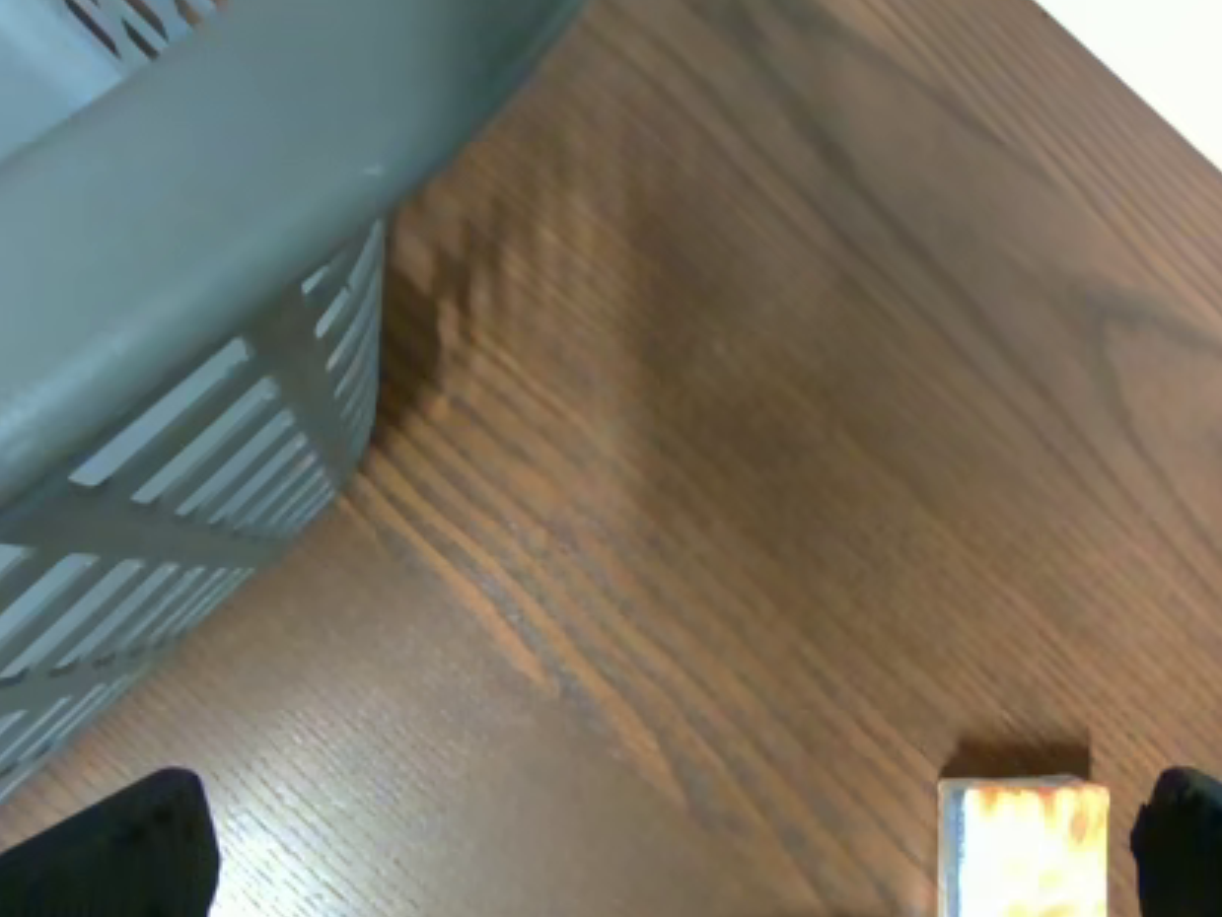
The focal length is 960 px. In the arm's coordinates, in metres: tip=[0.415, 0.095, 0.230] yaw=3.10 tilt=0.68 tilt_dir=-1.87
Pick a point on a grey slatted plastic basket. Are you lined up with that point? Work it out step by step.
Grey slatted plastic basket: at (51, 220)
Spot straight below the gripper: (515, 720)
Error right in the image ≈ -0.056 m
Error up in the image ≈ 0.052 m
Image right, in the arm's axes = (cos(yaw), sin(yaw)) = (cos(3.10), sin(3.10)) = (-0.999, 0.042)
Image up, in the arm's axes = (-sin(yaw), cos(yaw)) = (-0.042, -0.999)
Move = error right × image right + error up × image up = -0.056 × (-0.999, 0.042) + 0.052 × (-0.042, -0.999) = (0.054, -0.054) m
Target = tip + move = (0.415, 0.095) + (0.054, -0.054) = (0.469, 0.041) m
Distance to move = √(0.054² + (-0.054)²) = 0.076 m
Lined up (within 0.02 m)? 0.076 ≥ 0.02, so no
